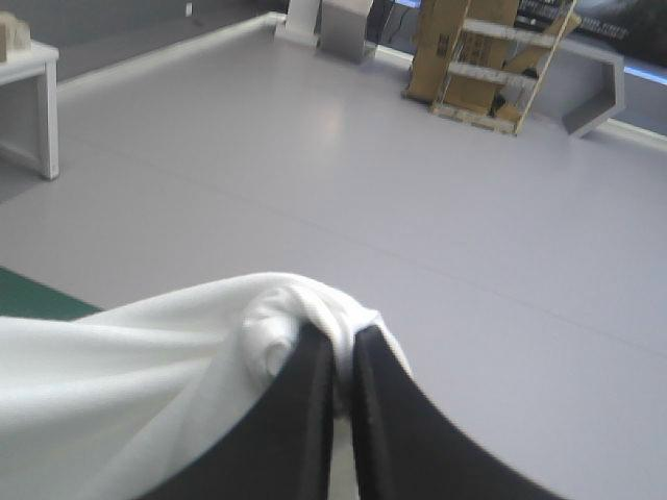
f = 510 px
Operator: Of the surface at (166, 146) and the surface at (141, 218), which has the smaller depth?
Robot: the surface at (141, 218)
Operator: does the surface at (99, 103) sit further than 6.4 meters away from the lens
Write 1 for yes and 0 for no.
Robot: 0
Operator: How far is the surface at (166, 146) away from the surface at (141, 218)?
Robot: approx. 0.74 meters
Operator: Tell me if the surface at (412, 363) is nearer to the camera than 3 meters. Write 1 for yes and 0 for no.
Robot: 1
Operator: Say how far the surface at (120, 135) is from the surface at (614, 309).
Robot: approx. 2.76 meters
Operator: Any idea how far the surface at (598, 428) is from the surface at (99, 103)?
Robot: approx. 3.06 meters
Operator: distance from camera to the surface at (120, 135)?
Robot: approx. 2.85 meters
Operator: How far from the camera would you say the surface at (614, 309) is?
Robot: approx. 2.62 meters
